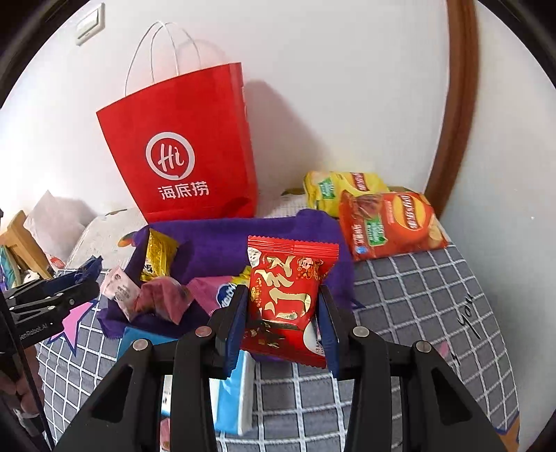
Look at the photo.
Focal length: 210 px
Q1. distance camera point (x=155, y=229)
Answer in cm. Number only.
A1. 34.0

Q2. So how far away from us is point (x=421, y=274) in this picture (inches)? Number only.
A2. 11.1

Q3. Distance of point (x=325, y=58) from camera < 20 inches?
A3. Yep.

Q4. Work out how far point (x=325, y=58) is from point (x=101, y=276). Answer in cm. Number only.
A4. 58.4

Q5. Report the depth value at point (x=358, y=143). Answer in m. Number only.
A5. 0.408

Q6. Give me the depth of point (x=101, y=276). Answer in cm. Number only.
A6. 29.8

